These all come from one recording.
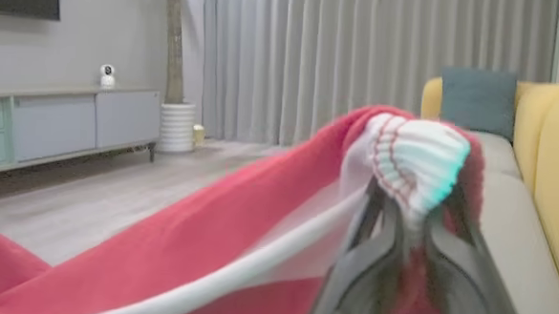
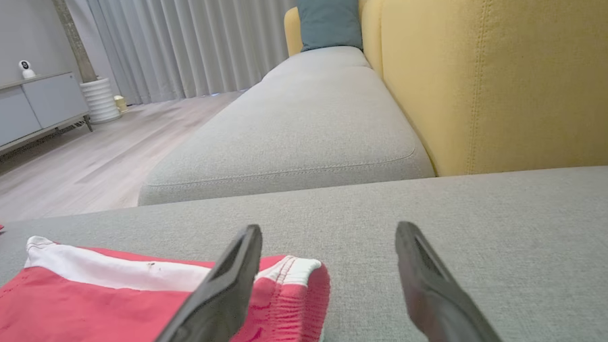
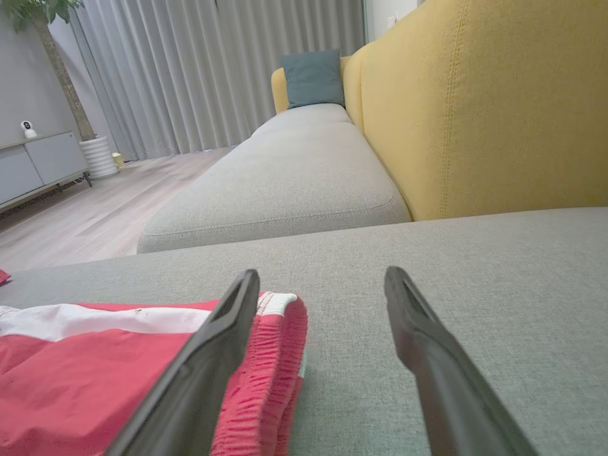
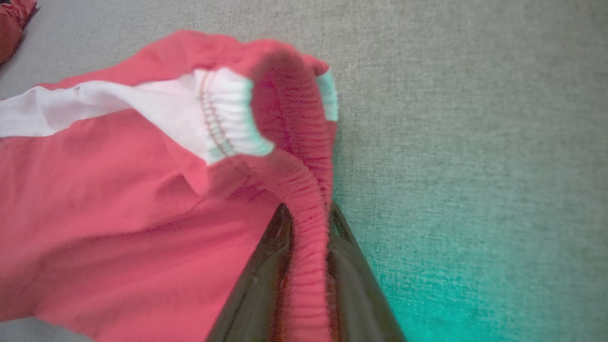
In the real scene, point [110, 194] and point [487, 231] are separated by 16 cm, point to point.
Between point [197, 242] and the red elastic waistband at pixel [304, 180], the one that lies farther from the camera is point [197, 242].
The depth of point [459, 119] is 9 cm.
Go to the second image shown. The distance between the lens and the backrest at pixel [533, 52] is 42 cm.
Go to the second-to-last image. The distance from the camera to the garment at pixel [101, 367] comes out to 21 cm.
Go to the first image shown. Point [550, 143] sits 118 cm from the camera.
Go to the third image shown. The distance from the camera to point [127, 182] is 284 cm.
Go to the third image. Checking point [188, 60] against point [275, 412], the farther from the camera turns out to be point [188, 60].
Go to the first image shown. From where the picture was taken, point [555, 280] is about 75 cm away.
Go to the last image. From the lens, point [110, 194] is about 11 cm away.
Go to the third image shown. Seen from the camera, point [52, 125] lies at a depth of 303 cm.
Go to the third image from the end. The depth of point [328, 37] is 258 cm.
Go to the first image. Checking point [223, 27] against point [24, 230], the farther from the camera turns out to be point [223, 27].
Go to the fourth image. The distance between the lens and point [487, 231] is 8 cm.
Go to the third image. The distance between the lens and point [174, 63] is 350 cm.
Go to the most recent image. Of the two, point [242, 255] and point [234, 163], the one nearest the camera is point [234, 163].
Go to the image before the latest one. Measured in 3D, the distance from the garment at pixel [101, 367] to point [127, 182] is 303 cm.
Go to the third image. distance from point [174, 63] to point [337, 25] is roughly 175 cm
